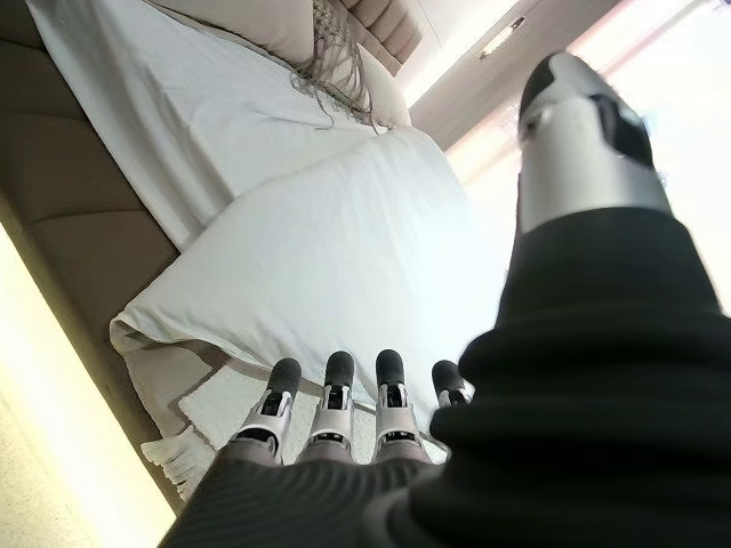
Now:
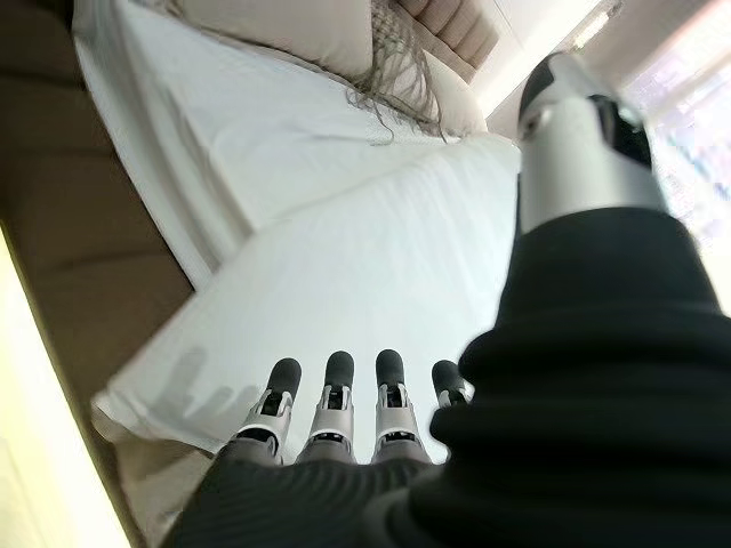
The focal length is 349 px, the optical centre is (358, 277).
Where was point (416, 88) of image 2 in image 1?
[351, 79]
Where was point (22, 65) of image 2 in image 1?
out of view
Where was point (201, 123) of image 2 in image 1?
[178, 101]
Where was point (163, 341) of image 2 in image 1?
[177, 274]
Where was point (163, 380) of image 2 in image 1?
[183, 300]
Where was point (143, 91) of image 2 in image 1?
[116, 64]
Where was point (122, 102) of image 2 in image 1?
[91, 70]
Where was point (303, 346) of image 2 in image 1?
[285, 277]
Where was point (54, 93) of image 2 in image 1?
[17, 54]
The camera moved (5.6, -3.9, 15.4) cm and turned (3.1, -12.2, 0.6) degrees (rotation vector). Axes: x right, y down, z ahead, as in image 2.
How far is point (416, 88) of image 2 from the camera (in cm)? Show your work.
In image 1: (351, 79)
Lens distortion: small
With the camera's turn undone = (351, 79) rotated by (-3.1, 12.2, -0.6) degrees = (423, 100)
Parallax in y = 100 - 88 = 12 px
Pixels from centre = 100 - 277 = -177 px
Depth = (focal length × move down - pixels from centre × move ahead) / parallax = (349 × (-3.9) - (-177) × 15.4) / 12 = (-1361.1 - (-2725.8)) / 12 = 1364.7 / 12 = 113.7 cm
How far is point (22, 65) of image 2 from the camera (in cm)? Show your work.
In image 1: out of view, so can't triangulate
Estimated depth ≈ 59.2 cm
